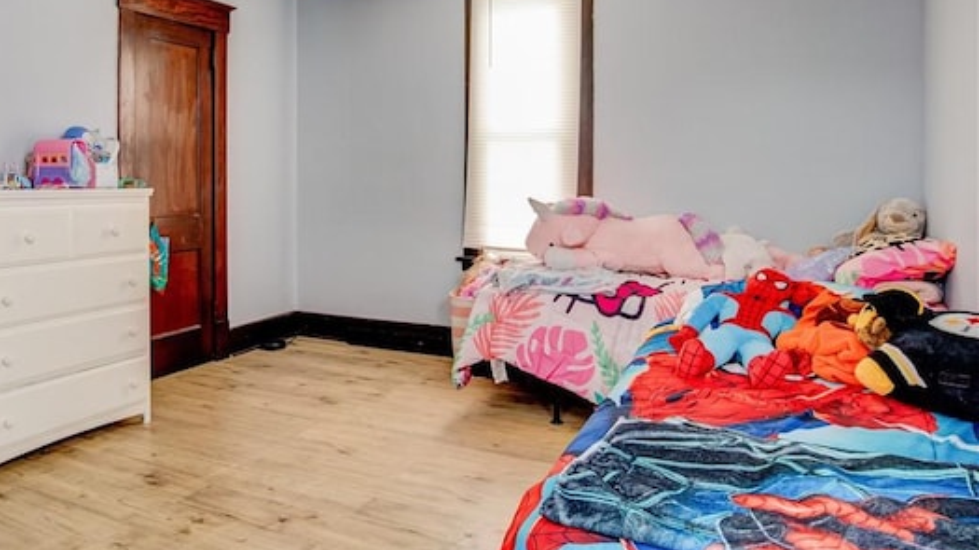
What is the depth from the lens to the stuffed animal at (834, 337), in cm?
218.6
